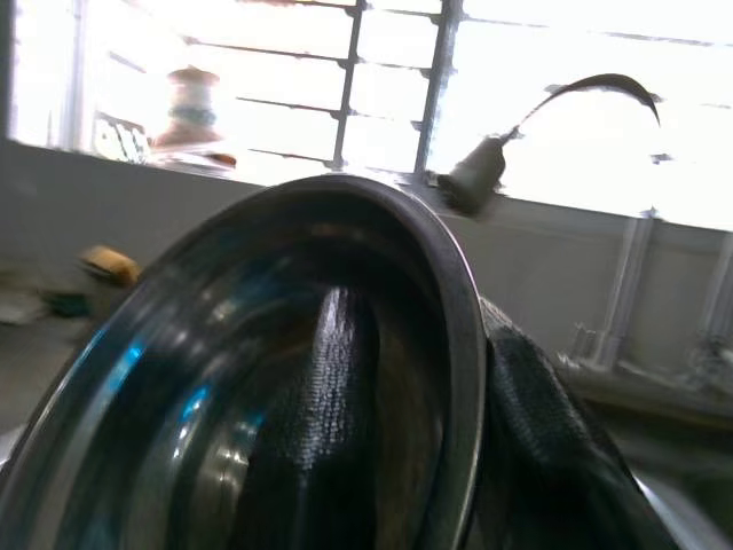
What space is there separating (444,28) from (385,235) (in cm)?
62.4

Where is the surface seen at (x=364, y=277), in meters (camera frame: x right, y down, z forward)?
(-0.001, 0.002, 0.133)

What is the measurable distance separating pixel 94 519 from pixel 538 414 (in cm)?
13.8

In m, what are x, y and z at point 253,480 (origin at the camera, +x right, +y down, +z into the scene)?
(-0.015, 0.027, 0.060)

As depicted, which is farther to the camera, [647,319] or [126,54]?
[126,54]

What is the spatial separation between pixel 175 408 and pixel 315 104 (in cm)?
69.6

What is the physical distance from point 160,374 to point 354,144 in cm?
58.6

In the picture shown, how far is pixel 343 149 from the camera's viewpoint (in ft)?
2.384

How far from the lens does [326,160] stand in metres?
0.771

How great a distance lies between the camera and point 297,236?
0.148 metres

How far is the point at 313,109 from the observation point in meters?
0.771

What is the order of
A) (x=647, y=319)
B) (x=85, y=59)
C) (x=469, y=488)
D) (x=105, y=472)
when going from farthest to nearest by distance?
(x=85, y=59) → (x=647, y=319) → (x=105, y=472) → (x=469, y=488)

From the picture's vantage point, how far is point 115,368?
155 millimetres

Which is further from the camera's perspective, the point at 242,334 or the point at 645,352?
the point at 645,352

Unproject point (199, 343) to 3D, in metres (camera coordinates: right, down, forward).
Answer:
(-0.060, 0.026, 0.165)

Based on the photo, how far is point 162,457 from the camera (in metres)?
0.152

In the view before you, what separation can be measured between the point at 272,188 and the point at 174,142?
779 mm

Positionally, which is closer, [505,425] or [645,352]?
[505,425]

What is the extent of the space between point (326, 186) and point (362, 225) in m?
0.015

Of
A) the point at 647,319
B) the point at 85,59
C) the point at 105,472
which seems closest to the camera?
the point at 105,472

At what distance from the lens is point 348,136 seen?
0.701 meters

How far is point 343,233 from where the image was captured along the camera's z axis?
13.3cm

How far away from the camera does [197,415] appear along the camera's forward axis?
160 mm
